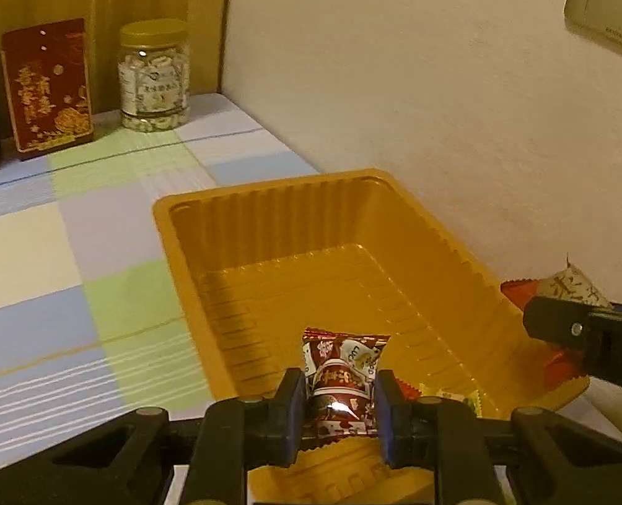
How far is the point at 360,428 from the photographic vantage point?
0.134 meters

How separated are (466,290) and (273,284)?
0.154 m

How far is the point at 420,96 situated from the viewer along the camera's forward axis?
384 mm

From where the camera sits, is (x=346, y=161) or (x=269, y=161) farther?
(x=269, y=161)

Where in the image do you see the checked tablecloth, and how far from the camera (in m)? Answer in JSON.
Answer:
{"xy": [13, 259], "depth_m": 0.366}

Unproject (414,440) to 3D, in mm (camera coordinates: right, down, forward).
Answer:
(23, 42, 95)

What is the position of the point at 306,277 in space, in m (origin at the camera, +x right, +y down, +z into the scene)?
(-0.004, 0.021, 0.388)

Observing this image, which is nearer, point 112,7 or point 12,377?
point 12,377

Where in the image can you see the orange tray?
(181,222)

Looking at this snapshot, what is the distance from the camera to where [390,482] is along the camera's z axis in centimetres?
19.1

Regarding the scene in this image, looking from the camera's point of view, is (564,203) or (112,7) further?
(112,7)

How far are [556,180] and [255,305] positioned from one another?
0.804 feet

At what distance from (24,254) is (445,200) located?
388mm

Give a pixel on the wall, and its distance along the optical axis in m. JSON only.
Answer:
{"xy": [478, 92], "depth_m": 0.333}

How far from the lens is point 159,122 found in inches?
22.58

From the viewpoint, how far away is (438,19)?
1.122ft

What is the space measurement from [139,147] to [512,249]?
0.442 m

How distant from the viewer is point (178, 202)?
343 millimetres

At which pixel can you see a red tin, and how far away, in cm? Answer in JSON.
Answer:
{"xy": [48, 83], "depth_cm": 46.2}

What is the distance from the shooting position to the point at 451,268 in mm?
342

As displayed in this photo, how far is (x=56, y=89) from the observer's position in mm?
474
